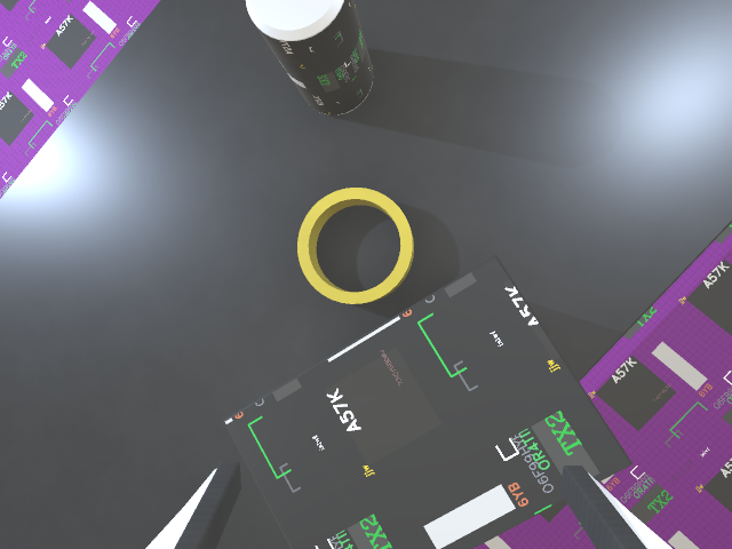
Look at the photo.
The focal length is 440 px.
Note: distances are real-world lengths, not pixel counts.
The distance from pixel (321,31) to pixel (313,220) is 140 mm.
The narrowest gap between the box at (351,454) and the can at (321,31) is 174 mm.
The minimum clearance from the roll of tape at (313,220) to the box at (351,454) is 21 mm.
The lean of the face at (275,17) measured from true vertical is 90 deg.
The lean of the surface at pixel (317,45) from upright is 0 deg.
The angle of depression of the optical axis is 80 deg.
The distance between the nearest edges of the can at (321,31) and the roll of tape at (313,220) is 71 mm.
